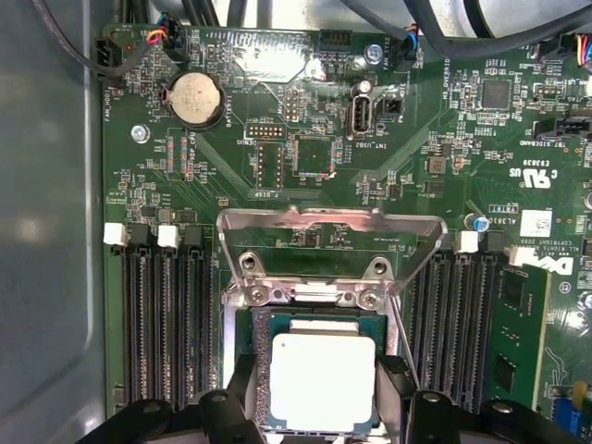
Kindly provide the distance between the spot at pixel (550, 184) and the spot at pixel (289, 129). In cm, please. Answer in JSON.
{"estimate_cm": 11.5}
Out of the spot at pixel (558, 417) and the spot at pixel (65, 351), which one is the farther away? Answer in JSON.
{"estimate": "spot at pixel (558, 417)"}
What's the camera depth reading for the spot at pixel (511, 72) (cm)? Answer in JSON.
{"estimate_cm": 15.2}
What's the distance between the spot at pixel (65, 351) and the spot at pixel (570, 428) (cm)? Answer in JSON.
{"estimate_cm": 21.2}
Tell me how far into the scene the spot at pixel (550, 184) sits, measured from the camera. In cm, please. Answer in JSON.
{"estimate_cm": 15.7}
